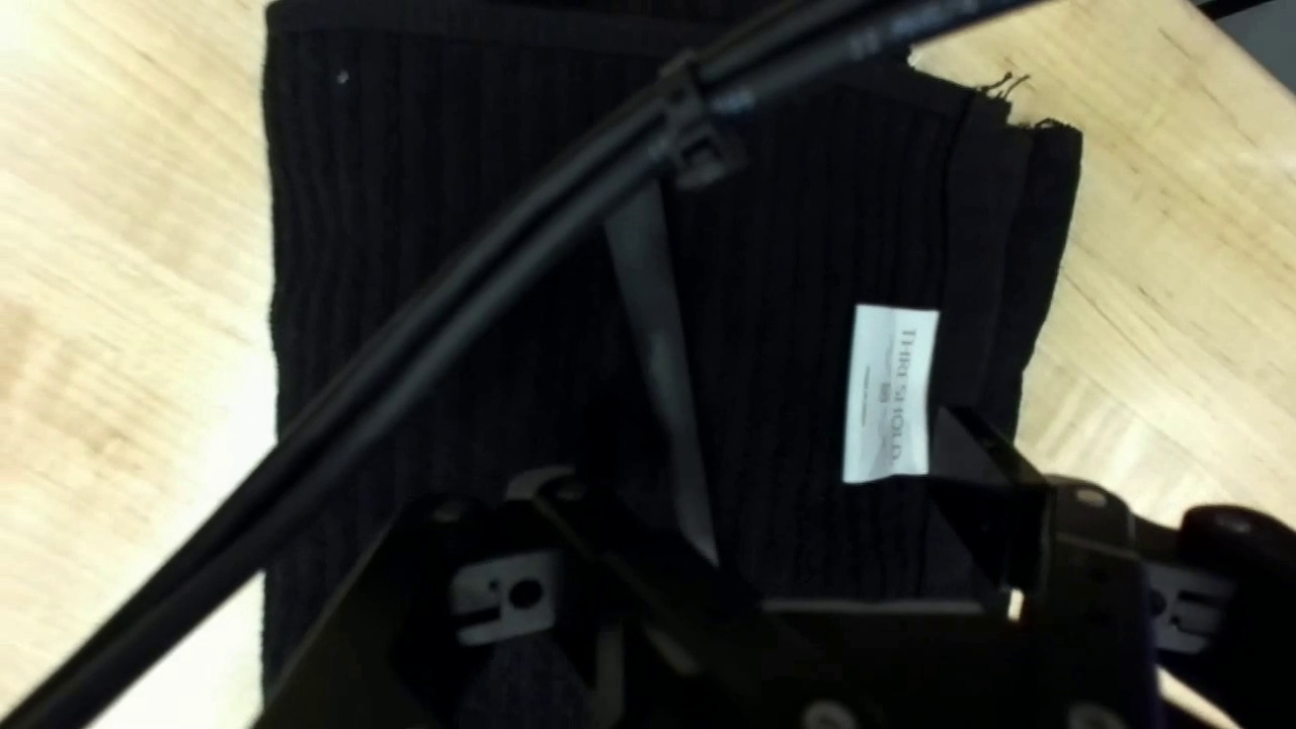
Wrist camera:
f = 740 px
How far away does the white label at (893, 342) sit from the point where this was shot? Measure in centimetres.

16.9cm.

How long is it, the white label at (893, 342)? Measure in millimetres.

39mm.

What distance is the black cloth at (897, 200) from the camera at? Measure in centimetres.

16.8cm.

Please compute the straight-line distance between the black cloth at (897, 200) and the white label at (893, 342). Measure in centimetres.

3.2cm.

